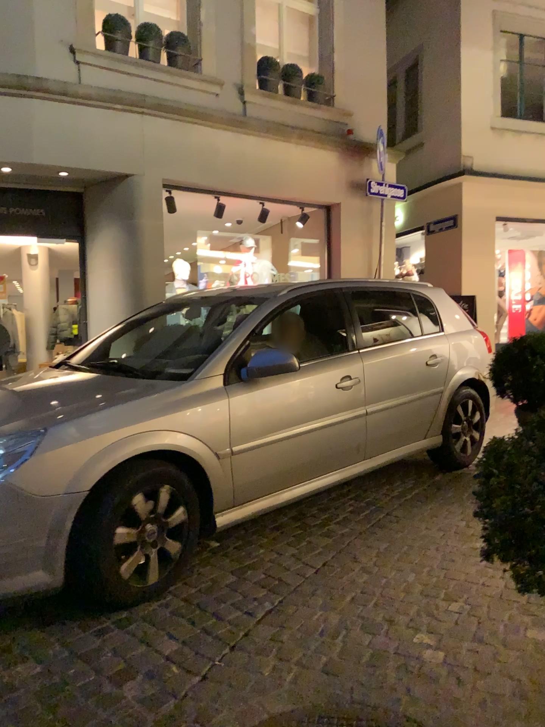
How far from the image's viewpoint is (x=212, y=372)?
9.76 feet

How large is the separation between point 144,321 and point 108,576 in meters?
1.84

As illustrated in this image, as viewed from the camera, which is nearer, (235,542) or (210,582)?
(210,582)

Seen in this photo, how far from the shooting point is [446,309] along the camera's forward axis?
487cm

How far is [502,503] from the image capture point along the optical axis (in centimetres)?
135

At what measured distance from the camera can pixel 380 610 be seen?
8.15 ft

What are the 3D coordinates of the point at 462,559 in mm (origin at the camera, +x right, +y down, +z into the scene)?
(932, 992, 2932)

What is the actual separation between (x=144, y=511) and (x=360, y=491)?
6.03 feet

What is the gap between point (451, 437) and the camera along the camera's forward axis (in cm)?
449

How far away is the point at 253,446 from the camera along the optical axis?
3.06 meters

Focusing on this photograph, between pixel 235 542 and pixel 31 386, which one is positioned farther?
pixel 235 542

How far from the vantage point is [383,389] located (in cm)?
382

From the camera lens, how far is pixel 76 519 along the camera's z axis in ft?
7.98

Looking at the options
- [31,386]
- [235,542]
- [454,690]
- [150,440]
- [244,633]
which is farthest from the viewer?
[235,542]

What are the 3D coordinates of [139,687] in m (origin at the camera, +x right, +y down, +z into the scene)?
(-0.45, 1.12, 2.03)

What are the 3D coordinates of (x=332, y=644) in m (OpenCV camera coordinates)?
(0.23, 1.08, 2.24)

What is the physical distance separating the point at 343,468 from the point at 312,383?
24.5 inches

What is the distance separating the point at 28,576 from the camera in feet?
7.69

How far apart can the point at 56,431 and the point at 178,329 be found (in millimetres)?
1199

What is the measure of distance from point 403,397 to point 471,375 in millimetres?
783

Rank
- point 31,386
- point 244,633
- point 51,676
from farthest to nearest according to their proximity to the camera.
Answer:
point 31,386
point 244,633
point 51,676

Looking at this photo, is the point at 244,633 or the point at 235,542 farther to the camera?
the point at 235,542

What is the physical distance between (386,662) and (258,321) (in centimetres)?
175
